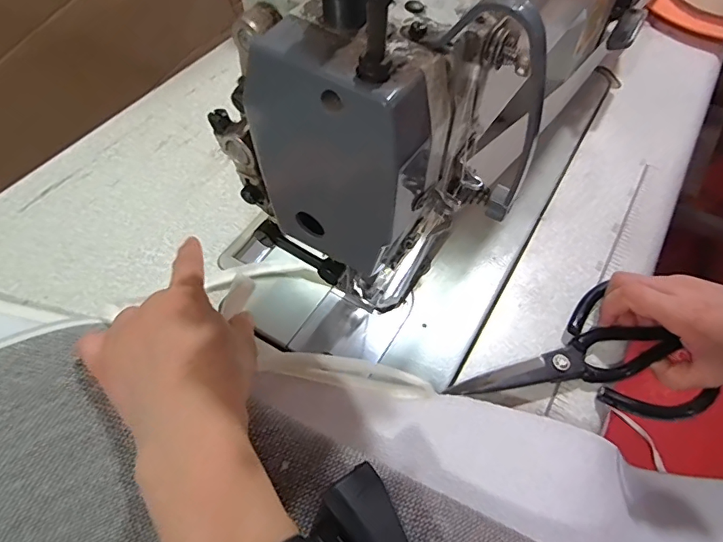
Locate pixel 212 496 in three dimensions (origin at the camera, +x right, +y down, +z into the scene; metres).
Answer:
(-0.062, 0.096, 0.212)

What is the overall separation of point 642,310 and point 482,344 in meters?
0.116

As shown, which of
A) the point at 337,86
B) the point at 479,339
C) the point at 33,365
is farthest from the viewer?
the point at 479,339

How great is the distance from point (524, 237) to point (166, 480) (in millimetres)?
320

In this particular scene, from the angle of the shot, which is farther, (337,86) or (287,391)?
(287,391)

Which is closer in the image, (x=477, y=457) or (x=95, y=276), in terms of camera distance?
(x=477, y=457)

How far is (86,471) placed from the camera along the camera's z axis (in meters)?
0.271

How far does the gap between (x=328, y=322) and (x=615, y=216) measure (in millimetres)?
280

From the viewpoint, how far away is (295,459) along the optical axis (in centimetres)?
27.3

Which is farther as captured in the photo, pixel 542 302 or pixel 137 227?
pixel 137 227

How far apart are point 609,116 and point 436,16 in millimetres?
389

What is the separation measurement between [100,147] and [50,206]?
0.245 ft

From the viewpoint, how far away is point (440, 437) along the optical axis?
30.2 cm

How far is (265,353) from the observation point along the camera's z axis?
34.9 cm

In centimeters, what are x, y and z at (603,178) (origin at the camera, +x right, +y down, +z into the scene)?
(23.9, -9.1, 45.0)

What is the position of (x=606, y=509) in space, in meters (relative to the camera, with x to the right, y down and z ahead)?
(0.167, 0.163, 0.312)

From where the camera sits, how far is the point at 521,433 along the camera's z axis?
11.81 inches

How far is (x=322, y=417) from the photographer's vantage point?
0.317 meters

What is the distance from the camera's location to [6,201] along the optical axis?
17.17 inches

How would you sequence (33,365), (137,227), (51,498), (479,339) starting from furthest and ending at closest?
(137,227)
(479,339)
(33,365)
(51,498)

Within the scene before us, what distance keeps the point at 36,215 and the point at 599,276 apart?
0.467 meters

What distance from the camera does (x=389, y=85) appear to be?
0.178 metres

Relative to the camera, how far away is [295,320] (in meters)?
0.367
